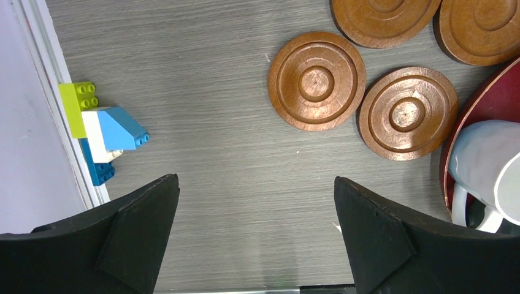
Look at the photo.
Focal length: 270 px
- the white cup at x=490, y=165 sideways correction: 22cm right
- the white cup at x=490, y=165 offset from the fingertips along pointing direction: 6cm
